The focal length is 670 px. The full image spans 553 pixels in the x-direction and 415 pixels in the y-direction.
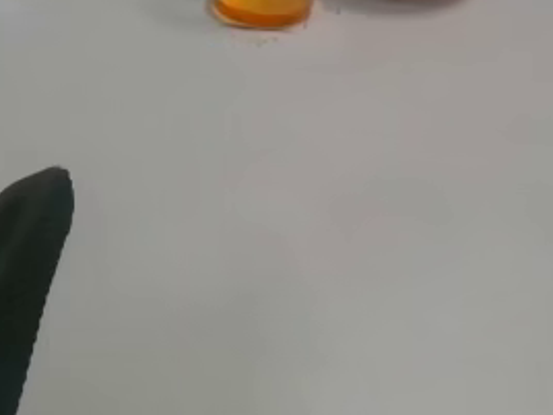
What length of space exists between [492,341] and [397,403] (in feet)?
0.18

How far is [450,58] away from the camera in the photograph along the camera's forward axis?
46.2cm

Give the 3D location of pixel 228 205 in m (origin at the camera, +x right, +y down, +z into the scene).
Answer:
(-0.024, -0.001, 0.331)

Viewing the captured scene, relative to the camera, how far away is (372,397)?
255mm

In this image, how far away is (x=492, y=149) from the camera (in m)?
0.39

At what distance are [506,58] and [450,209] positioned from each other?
0.583 feet

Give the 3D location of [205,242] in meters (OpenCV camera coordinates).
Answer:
(-0.033, 0.016, 0.311)

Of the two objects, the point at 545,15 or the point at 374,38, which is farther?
the point at 545,15

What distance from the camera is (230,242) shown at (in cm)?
31.2

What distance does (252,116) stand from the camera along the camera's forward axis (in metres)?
0.39

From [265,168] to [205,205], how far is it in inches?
1.70

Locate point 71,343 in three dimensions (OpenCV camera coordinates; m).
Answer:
(-0.081, 0.054, 0.261)

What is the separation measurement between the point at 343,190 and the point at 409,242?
4.6 cm

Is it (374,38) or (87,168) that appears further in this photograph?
(374,38)

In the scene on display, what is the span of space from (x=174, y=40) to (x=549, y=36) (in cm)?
27.6

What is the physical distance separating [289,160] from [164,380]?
15.2 centimetres

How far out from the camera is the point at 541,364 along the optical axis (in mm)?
274

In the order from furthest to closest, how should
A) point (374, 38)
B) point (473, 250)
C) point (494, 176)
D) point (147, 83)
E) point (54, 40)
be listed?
point (374, 38) → point (54, 40) → point (147, 83) → point (494, 176) → point (473, 250)

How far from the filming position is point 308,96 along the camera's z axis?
41.3 centimetres

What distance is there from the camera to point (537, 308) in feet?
0.97

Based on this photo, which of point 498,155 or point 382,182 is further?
point 498,155

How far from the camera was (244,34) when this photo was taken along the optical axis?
46.4 centimetres

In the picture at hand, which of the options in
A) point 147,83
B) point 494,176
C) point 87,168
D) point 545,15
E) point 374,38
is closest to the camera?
point 87,168
